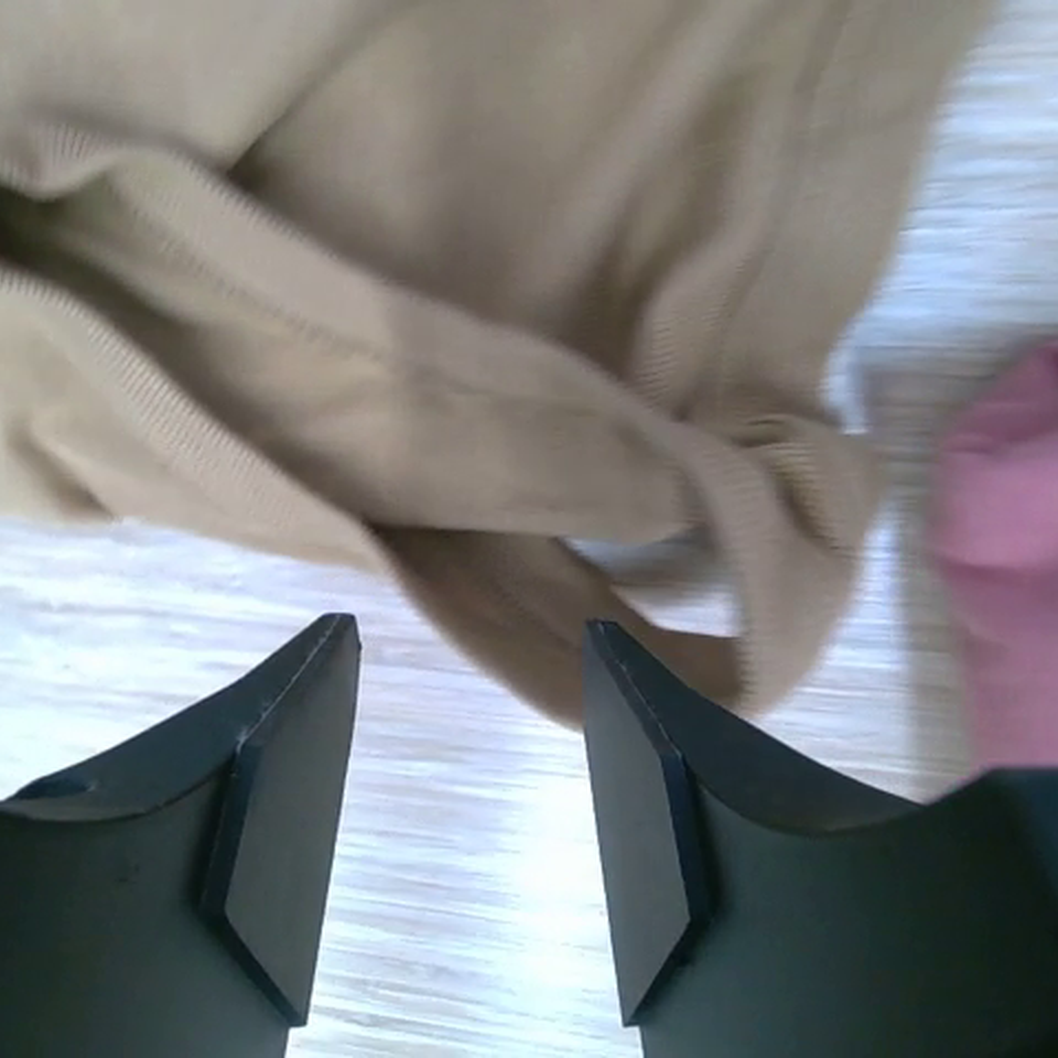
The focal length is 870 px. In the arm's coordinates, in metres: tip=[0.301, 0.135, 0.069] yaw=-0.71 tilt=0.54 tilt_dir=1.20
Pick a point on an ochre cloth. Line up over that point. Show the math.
Ochre cloth: at (435, 292)
Spot straight below the gripper: (508, 532)
Error right in the picture ≈ -0.016 m
Error up in the picture ≈ 0.051 m
Picture right, in the arm's axes = (cos(yaw), sin(yaw)) = (cos(-0.71), sin(-0.71)) = (0.758, -0.652)
Picture up, in the arm's axes = (-sin(yaw), cos(yaw)) = (0.652, 0.758)
Move = error right · picture right + error up · picture up = -0.016 · (0.758, -0.652) + 0.051 · (0.652, 0.758) = (0.021, 0.049) m
New position = tip + move = (0.301, 0.135) + (0.021, 0.049) = (0.322, 0.184) m
Distance to move = √(0.021² + 0.049²) = 0.053 m
Lined up to begin with (within 0.02 m)? 0.053 ≥ 0.02, so no
